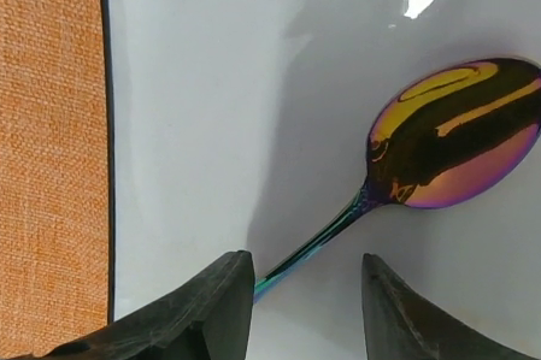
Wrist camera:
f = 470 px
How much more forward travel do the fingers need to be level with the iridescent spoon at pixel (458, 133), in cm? 0.8 centimetres
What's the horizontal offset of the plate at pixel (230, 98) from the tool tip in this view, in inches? Left by 0.9 inches
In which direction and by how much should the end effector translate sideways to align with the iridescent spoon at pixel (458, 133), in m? Right by 0.039 metres
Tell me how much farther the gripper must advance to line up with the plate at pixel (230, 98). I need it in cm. 3.3 centimetres
